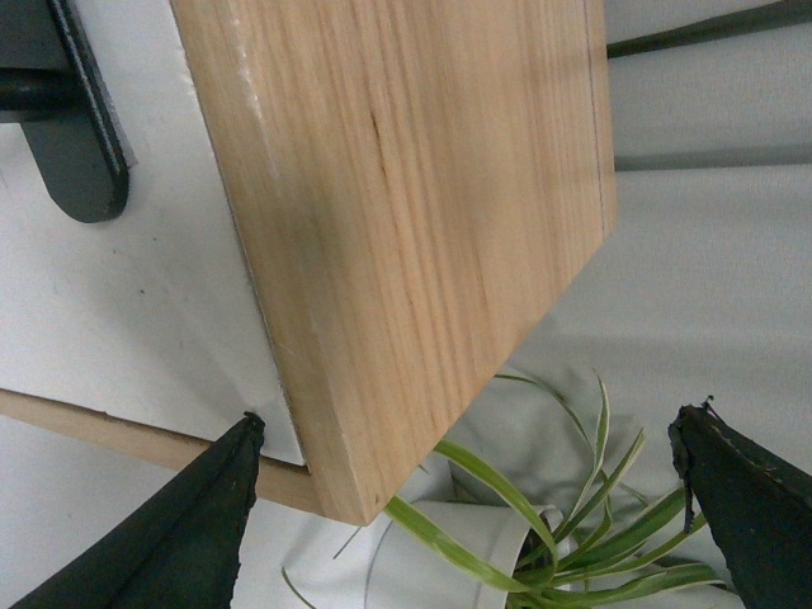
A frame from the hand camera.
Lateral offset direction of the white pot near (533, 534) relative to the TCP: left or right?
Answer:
right
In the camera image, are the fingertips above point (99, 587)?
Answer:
yes
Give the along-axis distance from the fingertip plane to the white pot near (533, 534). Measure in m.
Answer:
0.182
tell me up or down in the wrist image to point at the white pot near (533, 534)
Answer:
down
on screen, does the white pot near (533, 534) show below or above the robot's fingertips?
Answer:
below
